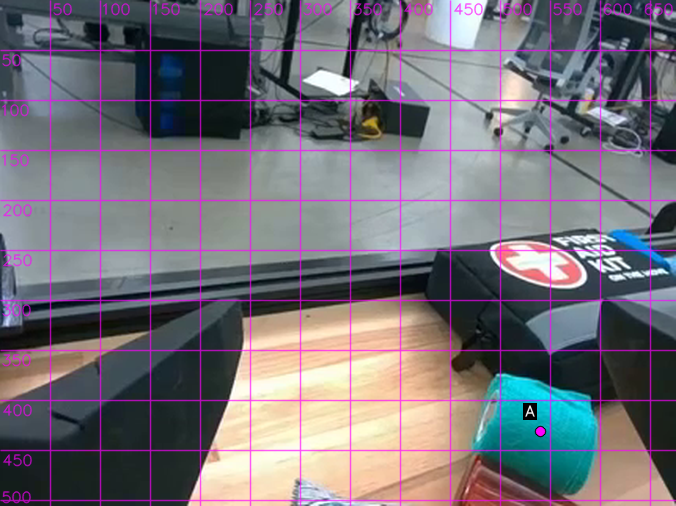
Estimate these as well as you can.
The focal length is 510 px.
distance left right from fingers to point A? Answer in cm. Roughly 6.9cm right for point A.
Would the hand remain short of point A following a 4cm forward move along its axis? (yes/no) yes
